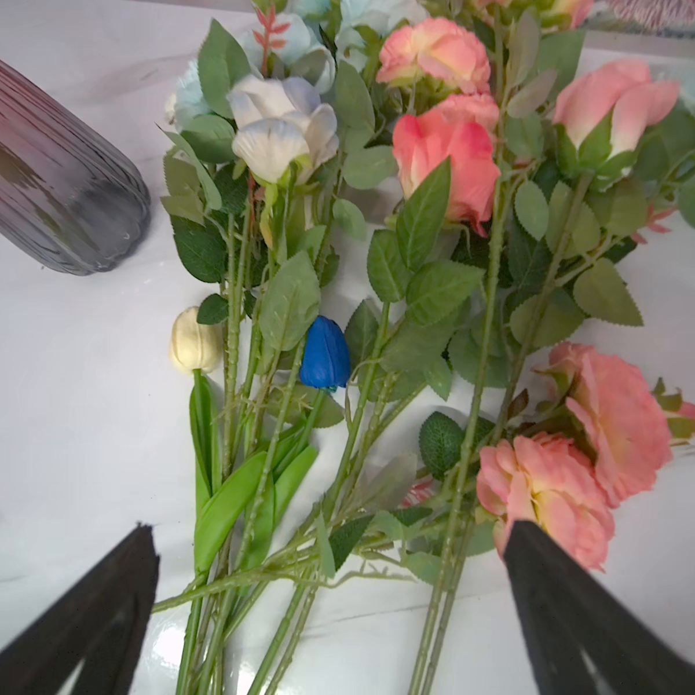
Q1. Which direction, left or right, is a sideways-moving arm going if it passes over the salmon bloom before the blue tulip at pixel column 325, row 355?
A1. left

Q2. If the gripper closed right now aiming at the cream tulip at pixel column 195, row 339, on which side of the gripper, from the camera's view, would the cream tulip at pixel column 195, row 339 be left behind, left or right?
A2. left

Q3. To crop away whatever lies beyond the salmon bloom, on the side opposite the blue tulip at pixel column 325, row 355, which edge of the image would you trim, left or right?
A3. right

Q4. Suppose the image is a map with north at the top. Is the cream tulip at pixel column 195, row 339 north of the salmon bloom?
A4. yes

